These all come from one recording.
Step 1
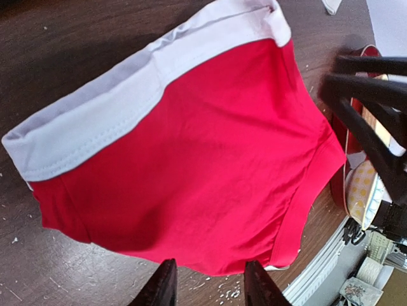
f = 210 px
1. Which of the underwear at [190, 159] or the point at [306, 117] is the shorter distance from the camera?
The underwear at [190, 159]
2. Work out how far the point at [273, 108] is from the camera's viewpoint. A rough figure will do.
0.16 metres
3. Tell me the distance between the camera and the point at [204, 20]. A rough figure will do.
0.12 metres
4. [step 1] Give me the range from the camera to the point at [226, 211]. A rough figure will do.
0.15 metres
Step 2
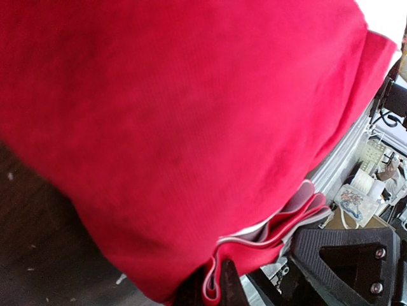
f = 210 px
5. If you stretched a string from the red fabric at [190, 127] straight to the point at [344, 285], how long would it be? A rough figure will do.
0.10 metres
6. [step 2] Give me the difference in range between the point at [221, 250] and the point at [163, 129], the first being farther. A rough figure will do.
0.04 metres
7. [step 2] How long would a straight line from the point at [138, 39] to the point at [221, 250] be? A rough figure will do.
0.08 metres
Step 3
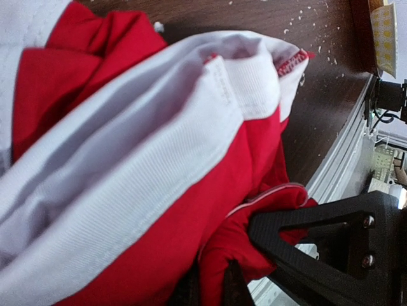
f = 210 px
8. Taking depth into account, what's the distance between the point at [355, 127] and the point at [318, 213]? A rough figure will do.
0.27 metres
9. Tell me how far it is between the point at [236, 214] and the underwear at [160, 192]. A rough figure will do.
0.05 metres
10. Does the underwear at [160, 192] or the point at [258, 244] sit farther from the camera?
The point at [258, 244]
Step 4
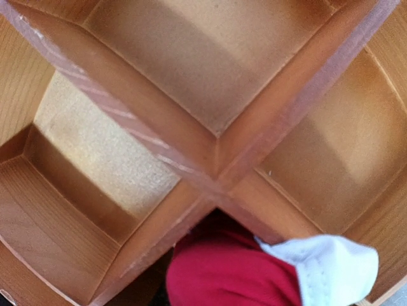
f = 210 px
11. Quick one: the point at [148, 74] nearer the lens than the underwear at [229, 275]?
No
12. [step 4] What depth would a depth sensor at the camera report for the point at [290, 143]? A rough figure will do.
0.10 metres
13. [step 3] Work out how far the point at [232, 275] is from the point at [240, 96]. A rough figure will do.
0.07 metres
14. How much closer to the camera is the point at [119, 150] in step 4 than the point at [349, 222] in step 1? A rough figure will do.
0.25 metres
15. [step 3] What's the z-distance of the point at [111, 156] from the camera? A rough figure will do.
0.05 metres
